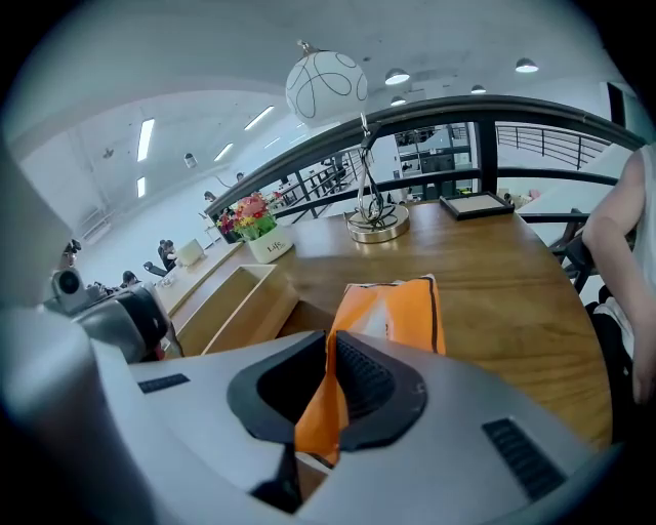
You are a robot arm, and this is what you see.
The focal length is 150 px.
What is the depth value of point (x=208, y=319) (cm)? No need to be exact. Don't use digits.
Twenty-two centimetres.
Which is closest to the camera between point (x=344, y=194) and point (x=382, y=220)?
Point (x=382, y=220).
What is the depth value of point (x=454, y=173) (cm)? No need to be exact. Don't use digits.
Thirty-seven centimetres.
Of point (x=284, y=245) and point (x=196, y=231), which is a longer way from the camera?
Point (x=196, y=231).
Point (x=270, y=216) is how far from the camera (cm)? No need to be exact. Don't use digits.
Forty-one centimetres.
